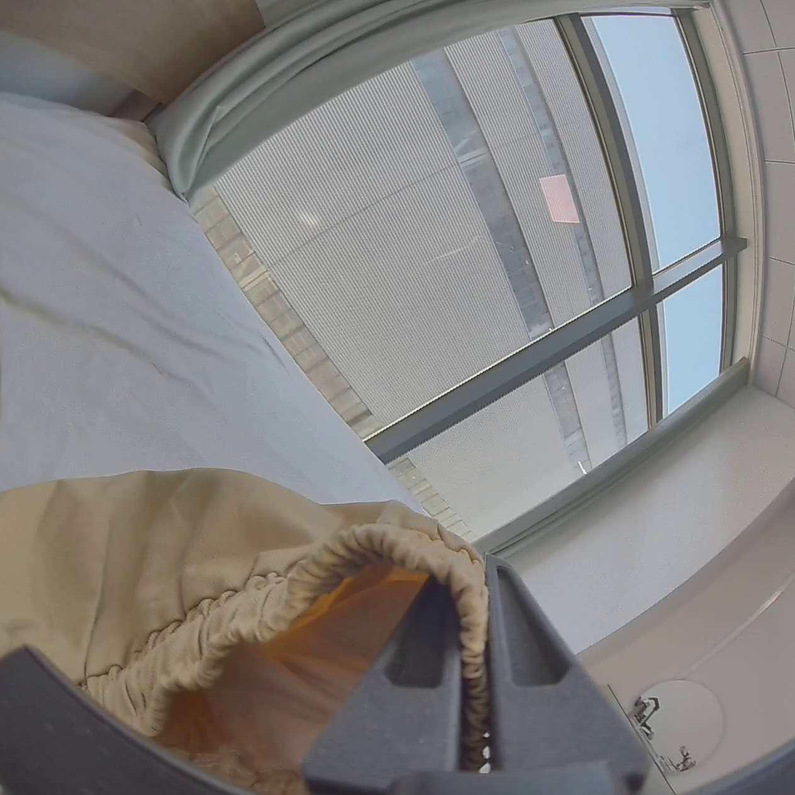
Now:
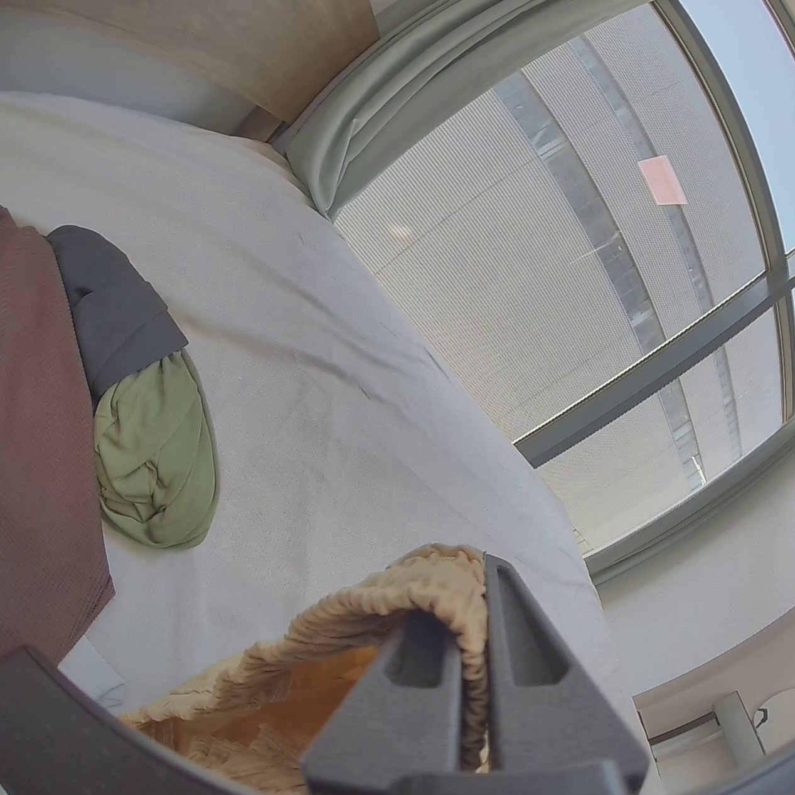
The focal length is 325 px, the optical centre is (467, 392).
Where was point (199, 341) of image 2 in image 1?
[7, 310]
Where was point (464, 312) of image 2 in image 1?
[314, 303]
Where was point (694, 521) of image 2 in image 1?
[556, 521]
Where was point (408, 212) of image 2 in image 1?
[266, 200]
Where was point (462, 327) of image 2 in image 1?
[312, 318]
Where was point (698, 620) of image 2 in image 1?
[561, 617]
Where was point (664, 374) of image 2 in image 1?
[516, 377]
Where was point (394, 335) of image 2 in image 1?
[222, 319]
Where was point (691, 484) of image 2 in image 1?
[554, 485]
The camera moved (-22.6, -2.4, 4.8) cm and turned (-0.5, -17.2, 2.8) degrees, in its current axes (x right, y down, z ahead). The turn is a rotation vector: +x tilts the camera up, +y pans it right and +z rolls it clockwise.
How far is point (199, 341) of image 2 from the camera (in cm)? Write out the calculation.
In image 1: (7, 310)
Lens distortion: too large to triangulate
Depth ≈ 27.2 cm
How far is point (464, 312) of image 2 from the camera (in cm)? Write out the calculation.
In image 1: (314, 303)
Lens distortion: too large to triangulate
Depth ≈ 125.0 cm
